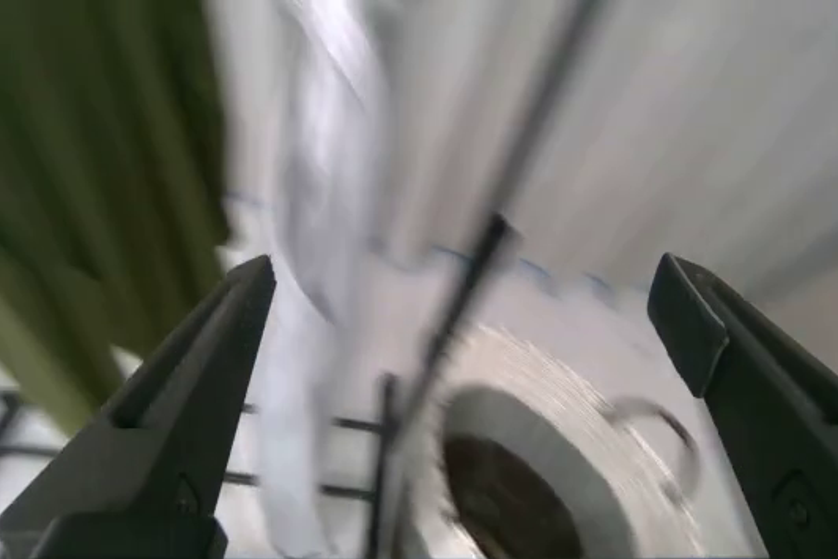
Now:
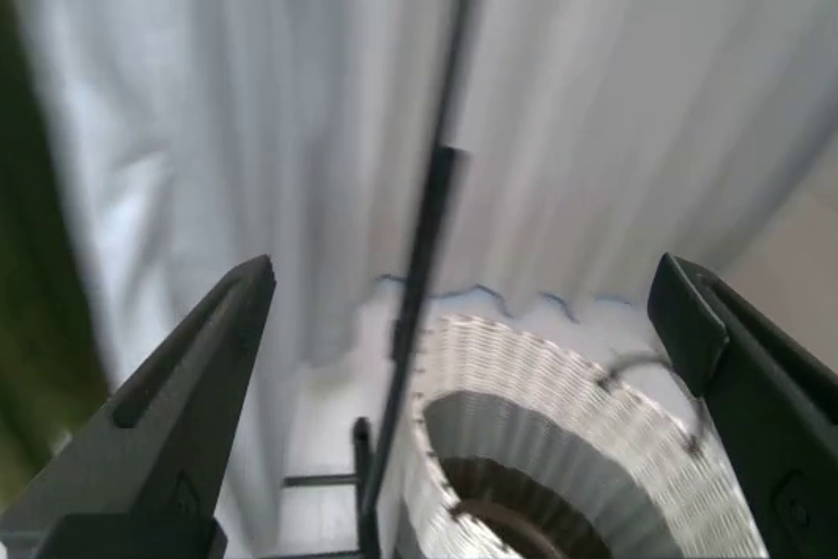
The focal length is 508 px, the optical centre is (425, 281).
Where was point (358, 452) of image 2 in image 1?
[382, 404]
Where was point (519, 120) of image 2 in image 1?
[600, 119]
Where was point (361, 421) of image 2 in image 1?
[389, 377]
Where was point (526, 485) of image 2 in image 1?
[530, 476]
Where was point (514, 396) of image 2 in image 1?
[532, 403]
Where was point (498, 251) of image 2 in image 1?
[554, 235]
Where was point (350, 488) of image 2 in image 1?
[370, 435]
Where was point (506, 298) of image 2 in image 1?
[552, 276]
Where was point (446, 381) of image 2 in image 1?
[473, 378]
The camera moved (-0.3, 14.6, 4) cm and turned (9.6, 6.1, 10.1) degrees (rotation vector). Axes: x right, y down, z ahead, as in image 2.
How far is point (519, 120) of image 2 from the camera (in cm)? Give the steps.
Match in image 1: (600, 119)
Lens distortion: small
Without the rotation = (600, 119) rotated by (-9.6, -6.1, -10.1) degrees = (514, 190)
Disparity in y = 190 − 120 = 70 px
Pixels from centre = 190 − 281 = -91 px
Depth = (focal length × move down − pixels from centre × move ahead) ÷ disparity = (508 × 14.6 − (-91) × 4) ÷ 70 = (7416.8 − (-364)) ÷ 70 = 7780.8 ÷ 70 = 111.2 cm
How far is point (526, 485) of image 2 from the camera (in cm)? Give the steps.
Match in image 1: (530, 476)
Lens distortion: small
Without the rotation = (530, 476) rotated by (-9.6, -6.1, -10.1) degrees = (523, 557)
Disparity in y = 557 − 485 = 72 px
Pixels from centre = 557 − 281 = 276 px
Depth = (focal length × move down − pixels from centre × move ahead) ÷ disparity = (508 × 14.6 − 276 × 4) ÷ 72 = (7416.8 − 1104) ÷ 72 = 6312.8 ÷ 72 = 87.7 cm
